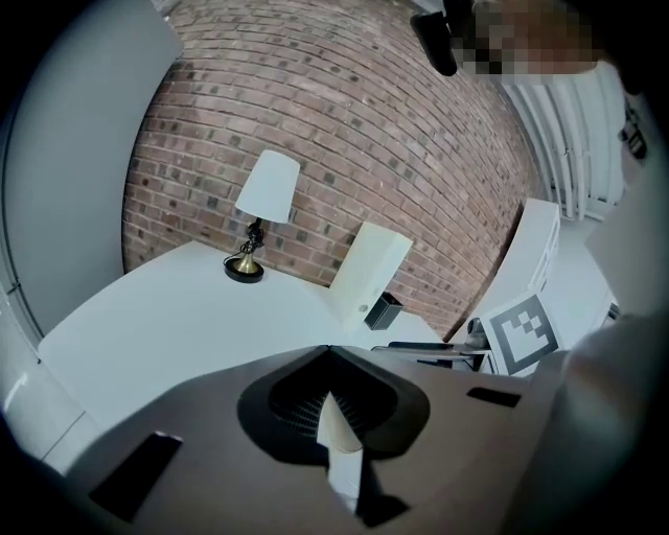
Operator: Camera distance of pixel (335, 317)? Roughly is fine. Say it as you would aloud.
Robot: Five hundred sixteen millimetres.
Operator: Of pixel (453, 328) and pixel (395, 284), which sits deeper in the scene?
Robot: Pixel (453, 328).
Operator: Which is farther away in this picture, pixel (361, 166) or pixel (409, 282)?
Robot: Pixel (409, 282).
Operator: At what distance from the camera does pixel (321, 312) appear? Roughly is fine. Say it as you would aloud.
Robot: Five hundred four millimetres.
